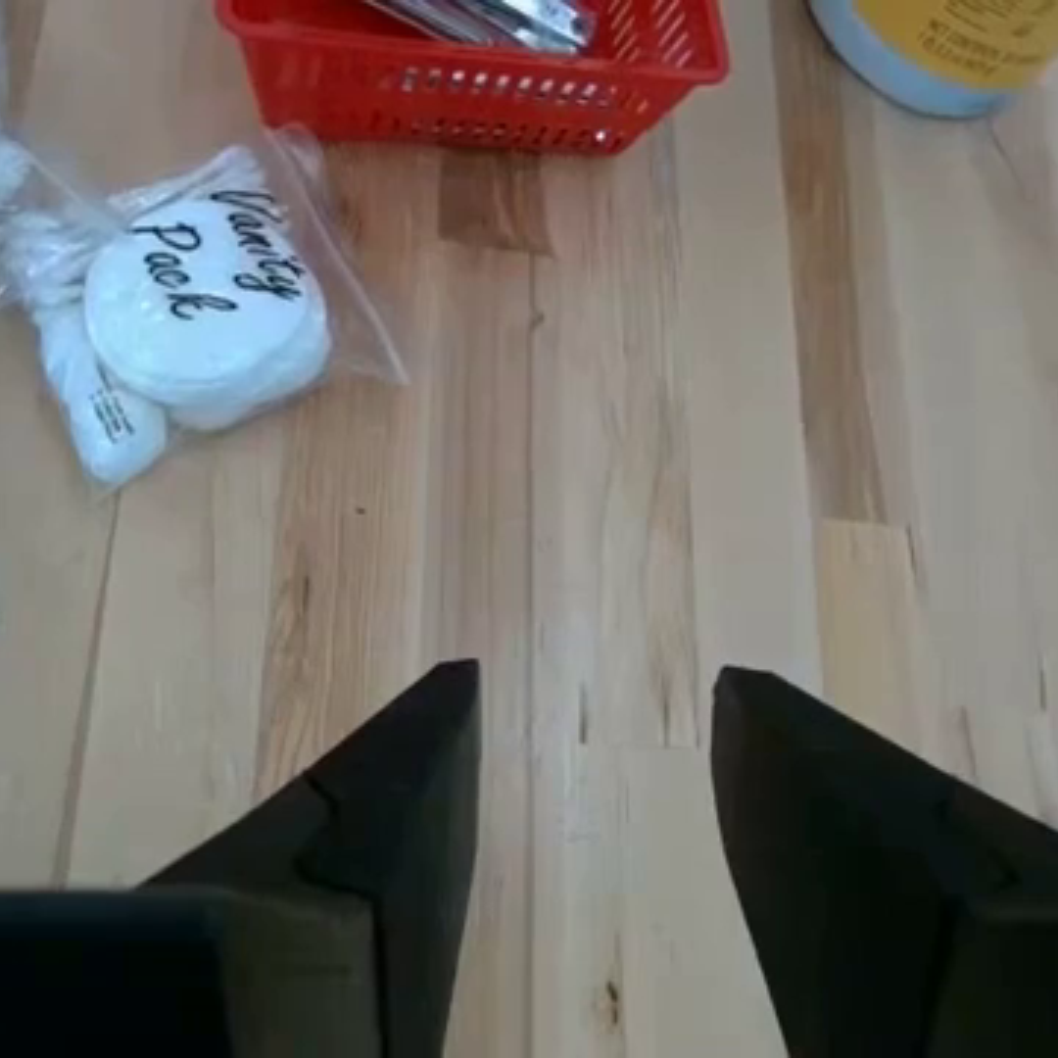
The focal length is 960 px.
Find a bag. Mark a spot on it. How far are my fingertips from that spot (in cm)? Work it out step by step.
Where the fingertips would meet: at (597, 697), depth ≈ 10.9 cm
Bag: at (201, 312), depth ≈ 26.0 cm
Forward = object depth - fingertip depth = 26.0 - 10.9 = 15.1 cm
Right of the fingertips ≈ -9.4 cm
Down from the fingertips ≈ -7.9 cm
Total distance = √(forward² + right² + down²) = √(15.1² + (-9.4)² + (-7.9)²) = 19.5 cm
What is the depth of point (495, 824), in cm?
27.0
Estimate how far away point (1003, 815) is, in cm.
6.9
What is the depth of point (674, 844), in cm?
28.1
